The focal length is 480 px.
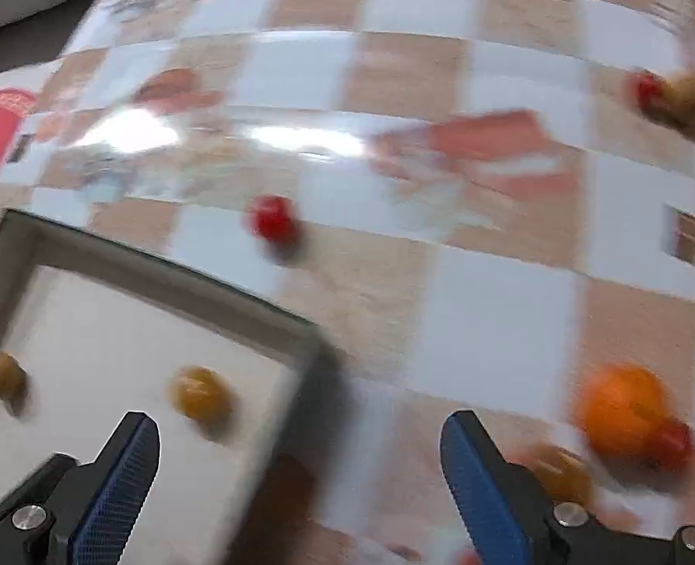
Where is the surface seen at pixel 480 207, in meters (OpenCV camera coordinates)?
(0.060, -0.033, 0.207)

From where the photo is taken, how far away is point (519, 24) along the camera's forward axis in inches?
9.29

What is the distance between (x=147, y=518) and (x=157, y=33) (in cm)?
31.6

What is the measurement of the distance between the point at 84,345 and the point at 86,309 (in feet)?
0.067

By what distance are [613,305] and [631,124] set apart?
0.322 ft

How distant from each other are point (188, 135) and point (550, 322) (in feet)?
0.696

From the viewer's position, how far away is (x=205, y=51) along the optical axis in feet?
0.905

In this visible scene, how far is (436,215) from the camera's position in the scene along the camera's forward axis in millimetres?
210

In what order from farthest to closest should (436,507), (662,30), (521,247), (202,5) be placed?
(202,5)
(662,30)
(521,247)
(436,507)

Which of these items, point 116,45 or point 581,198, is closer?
point 581,198

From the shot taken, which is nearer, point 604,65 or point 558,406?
point 558,406

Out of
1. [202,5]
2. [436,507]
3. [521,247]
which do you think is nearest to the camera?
[436,507]

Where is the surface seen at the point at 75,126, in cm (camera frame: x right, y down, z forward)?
(-18.7, -11.2, 28.2)

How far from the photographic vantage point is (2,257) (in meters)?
0.232

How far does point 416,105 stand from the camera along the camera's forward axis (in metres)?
0.230

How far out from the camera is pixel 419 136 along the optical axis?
0.734 ft

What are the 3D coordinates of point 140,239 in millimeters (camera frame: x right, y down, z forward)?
(-110, -24, 239)

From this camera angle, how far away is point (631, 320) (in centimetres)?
17.8

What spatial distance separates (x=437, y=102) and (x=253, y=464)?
188 millimetres

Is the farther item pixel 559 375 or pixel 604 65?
pixel 604 65

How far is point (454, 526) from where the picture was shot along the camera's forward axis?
16.8 cm

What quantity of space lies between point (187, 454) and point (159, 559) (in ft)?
0.175

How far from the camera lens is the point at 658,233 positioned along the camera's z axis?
0.186m
